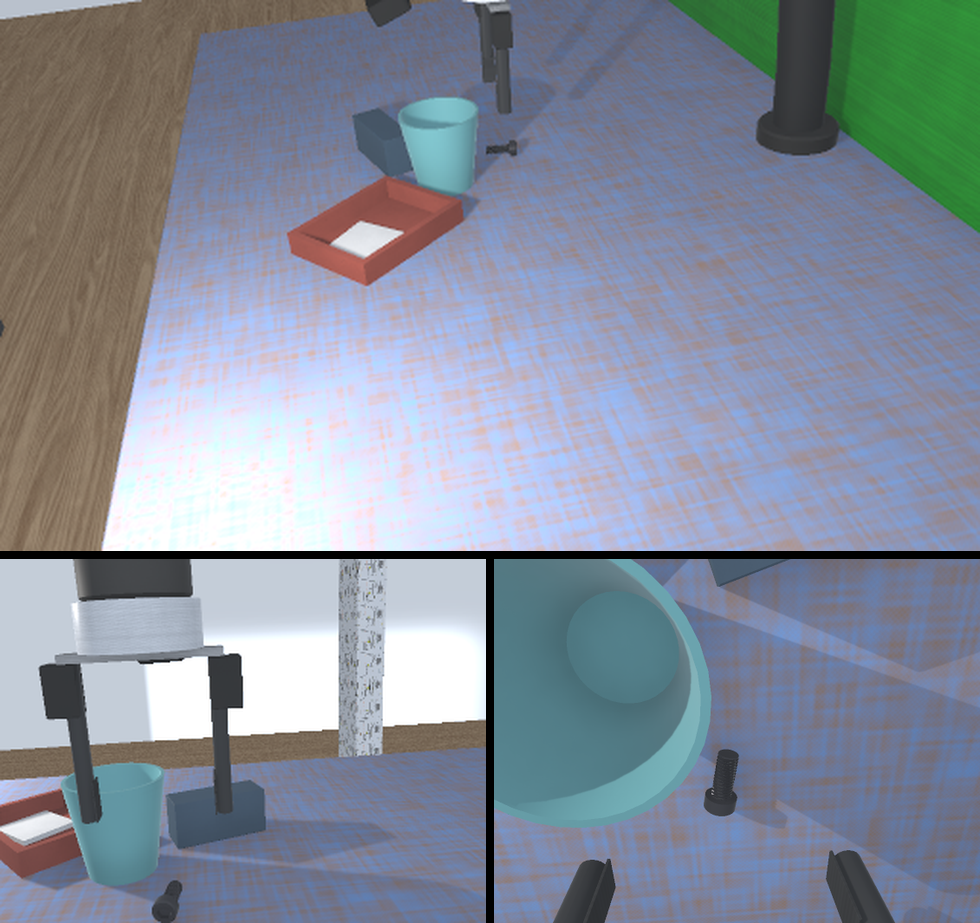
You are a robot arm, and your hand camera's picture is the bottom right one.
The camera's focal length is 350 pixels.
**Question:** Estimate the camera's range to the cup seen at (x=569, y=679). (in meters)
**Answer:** 0.167 m

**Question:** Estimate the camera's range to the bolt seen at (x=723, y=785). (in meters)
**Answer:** 0.194 m

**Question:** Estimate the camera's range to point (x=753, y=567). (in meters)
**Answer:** 0.123 m

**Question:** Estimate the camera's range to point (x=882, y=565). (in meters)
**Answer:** 0.167 m

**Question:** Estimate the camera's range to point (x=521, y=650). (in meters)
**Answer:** 0.137 m

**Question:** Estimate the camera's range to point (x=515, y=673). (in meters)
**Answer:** 0.134 m

